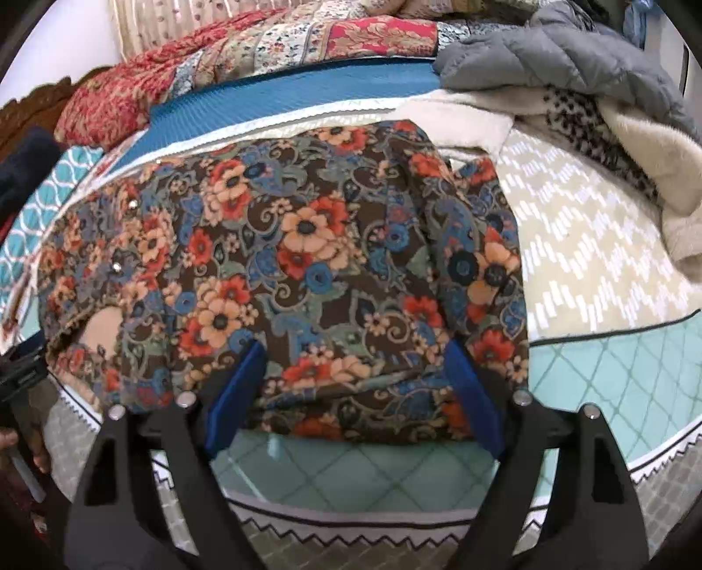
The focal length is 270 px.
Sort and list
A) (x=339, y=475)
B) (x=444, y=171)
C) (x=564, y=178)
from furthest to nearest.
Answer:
(x=564, y=178) > (x=444, y=171) > (x=339, y=475)

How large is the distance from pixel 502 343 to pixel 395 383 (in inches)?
2.02

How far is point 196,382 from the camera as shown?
0.108 metres

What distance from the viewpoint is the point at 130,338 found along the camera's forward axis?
0.355 ft

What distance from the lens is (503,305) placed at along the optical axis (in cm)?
11.1

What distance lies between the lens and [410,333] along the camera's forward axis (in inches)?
4.38

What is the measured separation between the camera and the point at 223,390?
76mm

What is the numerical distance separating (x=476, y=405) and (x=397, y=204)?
10.0 centimetres

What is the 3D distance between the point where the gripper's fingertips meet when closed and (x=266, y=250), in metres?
0.069

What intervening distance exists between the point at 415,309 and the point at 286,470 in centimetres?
9.6

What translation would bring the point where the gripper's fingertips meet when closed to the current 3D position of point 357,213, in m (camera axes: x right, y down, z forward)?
(0.000, -0.070, 0.003)

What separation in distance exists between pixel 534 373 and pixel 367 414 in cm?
8.6

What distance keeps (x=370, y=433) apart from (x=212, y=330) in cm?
8.9

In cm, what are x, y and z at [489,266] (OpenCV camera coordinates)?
(5.9, -0.6, 10.9)

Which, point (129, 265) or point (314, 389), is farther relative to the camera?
point (129, 265)

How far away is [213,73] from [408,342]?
77.4 centimetres

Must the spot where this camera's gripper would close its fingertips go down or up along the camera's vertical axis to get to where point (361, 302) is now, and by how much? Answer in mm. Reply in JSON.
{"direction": "up", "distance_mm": 27}

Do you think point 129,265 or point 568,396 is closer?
point 568,396

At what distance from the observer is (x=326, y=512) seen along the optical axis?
0.086 metres

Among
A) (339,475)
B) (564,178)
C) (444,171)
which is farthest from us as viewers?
(564,178)

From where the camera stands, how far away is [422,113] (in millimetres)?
256

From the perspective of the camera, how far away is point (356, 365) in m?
0.105

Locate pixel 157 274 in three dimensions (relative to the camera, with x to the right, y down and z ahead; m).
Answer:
(-0.123, -0.004, 0.136)

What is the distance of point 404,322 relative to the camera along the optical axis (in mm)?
113

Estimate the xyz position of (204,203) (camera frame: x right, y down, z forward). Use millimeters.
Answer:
(-93, -48, 144)

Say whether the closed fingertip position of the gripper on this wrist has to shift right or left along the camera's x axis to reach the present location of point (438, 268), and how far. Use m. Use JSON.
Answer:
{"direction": "right", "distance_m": 0.036}

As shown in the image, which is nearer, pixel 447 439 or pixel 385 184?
pixel 447 439
